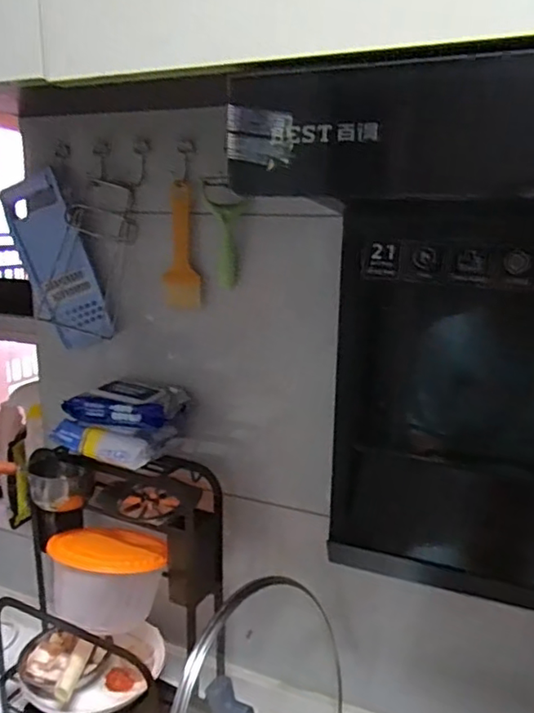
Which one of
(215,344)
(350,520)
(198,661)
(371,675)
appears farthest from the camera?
(371,675)

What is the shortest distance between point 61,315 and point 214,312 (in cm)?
24.1

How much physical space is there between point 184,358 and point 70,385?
0.22 meters

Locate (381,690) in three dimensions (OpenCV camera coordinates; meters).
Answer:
(0.199, 0.580, 1.039)

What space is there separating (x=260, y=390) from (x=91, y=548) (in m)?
0.33

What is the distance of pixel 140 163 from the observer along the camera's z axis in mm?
826

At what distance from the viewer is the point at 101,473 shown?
0.86 meters

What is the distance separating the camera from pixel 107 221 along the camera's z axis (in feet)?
2.75

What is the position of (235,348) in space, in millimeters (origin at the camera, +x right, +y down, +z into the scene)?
(-46, -12, 875)

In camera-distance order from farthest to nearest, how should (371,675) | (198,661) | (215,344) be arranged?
(371,675) > (215,344) > (198,661)

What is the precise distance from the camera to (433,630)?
1.06 metres

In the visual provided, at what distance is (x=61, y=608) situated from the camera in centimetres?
81.2

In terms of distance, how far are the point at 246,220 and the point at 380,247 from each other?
21.6 cm

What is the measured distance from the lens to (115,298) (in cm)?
88.2

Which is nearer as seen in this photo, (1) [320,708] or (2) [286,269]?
(2) [286,269]

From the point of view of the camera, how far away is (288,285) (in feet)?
2.77

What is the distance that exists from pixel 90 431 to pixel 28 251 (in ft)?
1.01

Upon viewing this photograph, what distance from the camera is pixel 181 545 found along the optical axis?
2.616 ft

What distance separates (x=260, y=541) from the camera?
40.17 inches

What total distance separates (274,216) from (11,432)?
0.66 m

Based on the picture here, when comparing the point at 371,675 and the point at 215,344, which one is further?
the point at 371,675

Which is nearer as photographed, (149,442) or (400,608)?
(149,442)

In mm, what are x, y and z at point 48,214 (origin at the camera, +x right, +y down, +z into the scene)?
(-322, -210, 882)
